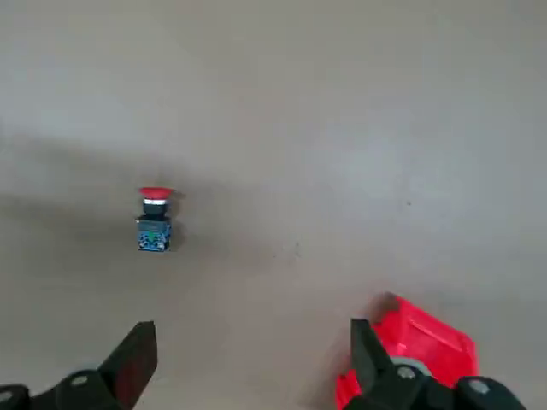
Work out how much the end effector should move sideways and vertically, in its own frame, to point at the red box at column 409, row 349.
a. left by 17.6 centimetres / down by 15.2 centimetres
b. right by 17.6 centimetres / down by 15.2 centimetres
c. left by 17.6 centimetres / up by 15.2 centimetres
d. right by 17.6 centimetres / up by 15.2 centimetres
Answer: b.
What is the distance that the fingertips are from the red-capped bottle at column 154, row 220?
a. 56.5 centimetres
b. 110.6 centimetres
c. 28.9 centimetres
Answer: c.
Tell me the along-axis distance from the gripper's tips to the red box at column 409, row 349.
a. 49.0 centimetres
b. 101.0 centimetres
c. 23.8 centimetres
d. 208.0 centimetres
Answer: c.
